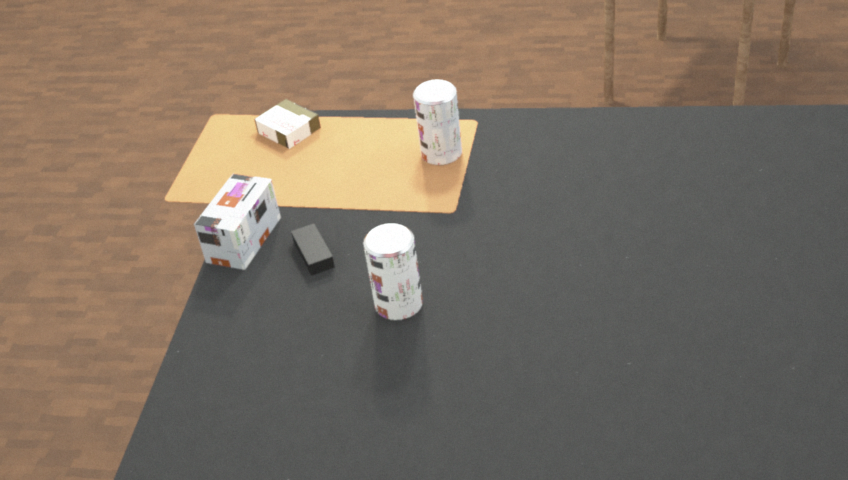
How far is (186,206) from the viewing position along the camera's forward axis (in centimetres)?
299.2

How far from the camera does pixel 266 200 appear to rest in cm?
161.2

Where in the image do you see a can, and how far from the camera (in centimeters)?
[438,122], 166.4 centimeters

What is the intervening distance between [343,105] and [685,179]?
5.912 ft

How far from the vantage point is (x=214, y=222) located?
1552 mm

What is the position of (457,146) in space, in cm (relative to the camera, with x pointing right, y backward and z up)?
(5.3, -171.1, 14.7)

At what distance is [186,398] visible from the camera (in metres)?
1.404

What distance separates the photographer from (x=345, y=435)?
1332mm

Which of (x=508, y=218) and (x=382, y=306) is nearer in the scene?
(x=382, y=306)

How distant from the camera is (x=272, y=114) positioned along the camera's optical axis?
1.829 meters

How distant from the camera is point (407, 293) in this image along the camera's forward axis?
1441mm

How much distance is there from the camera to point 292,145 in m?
1.800

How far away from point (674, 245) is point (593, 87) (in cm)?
176.8

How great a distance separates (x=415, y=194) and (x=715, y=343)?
1.712 ft

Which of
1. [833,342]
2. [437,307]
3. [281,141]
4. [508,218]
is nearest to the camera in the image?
[833,342]

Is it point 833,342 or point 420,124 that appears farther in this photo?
point 420,124

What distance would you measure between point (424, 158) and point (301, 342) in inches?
16.21

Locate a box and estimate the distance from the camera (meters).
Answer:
(287,123), 1.804 meters

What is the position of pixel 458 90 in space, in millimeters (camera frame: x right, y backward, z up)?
(104, -3291, 453)
